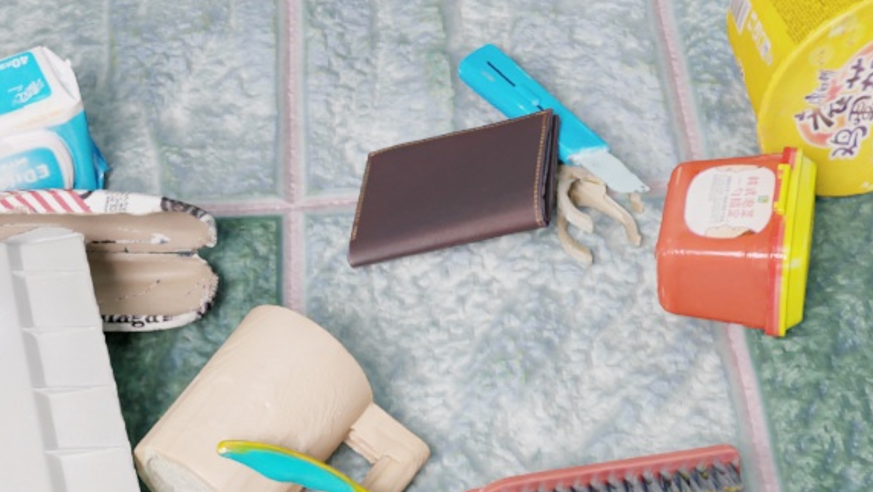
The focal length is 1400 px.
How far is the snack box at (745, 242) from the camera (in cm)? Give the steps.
Edges: (783, 148), (783, 335)
Actual size across the line of sight: about 10.5 cm
Apparent size = 335 - 148 = 187 px
Distance = focal length * actual size / apparent size = 1400 * 10.5 / 187 = 78.6 cm
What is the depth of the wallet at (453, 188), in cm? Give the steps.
Edges: (355, 209), (557, 166)
Actual size across the line of sight: about 12.2 cm
Apparent size = sqrt((557 - 355)^2 + (209 - 166)^2) = 207 px
Distance = focal length * actual size / apparent size = 1400 * 12.2 / 207 = 82.5 cm
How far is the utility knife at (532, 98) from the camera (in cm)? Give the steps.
Edges: (467, 54), (639, 193)
Actual size across the line of sight: about 13.5 cm
Apparent size = sqrt((639 - 467)^2 + (193 - 54)^2) = 221 px
Distance = focal length * actual size / apparent size = 1400 * 13.5 / 221 = 85.5 cm
